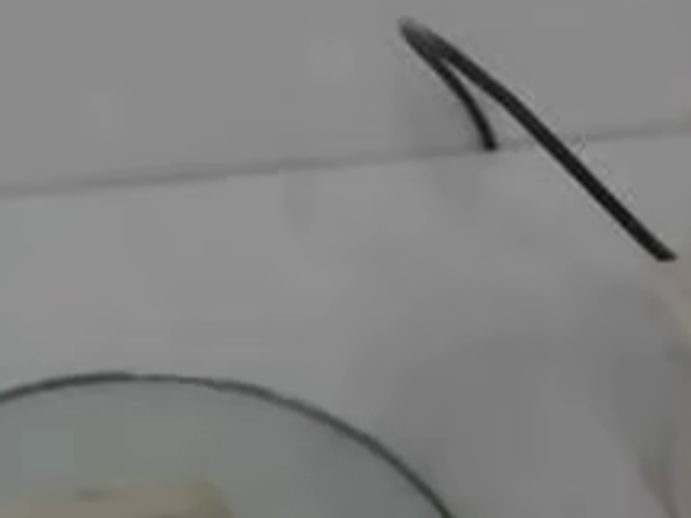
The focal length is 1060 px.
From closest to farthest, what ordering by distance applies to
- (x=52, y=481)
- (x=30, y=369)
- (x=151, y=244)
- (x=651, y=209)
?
(x=52, y=481)
(x=30, y=369)
(x=151, y=244)
(x=651, y=209)

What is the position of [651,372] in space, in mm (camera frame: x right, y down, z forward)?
(134, 52, 497)

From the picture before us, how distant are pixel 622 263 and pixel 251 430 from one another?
0.24m

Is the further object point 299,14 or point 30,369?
point 299,14

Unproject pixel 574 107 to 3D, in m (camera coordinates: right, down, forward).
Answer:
(0.135, -0.089, 0.689)

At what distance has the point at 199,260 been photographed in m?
0.56

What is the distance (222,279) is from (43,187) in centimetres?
14.3

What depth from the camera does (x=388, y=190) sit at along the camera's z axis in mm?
637

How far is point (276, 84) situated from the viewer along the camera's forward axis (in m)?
0.62

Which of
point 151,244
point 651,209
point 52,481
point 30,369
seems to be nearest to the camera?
point 52,481

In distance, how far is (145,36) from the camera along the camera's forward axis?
1.925 ft

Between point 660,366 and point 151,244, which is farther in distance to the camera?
point 151,244

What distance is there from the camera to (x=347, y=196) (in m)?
0.63

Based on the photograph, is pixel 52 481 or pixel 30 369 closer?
pixel 52 481

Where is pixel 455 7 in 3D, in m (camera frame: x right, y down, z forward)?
(0.058, -0.138, 0.634)

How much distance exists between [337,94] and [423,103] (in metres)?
0.06

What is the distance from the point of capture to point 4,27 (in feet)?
1.84

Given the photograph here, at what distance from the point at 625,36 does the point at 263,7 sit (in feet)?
0.72

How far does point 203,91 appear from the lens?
24.10 inches

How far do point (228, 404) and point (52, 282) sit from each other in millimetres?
137

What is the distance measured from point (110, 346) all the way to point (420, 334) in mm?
147

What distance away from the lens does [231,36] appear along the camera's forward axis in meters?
0.60

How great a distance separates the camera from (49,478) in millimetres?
407
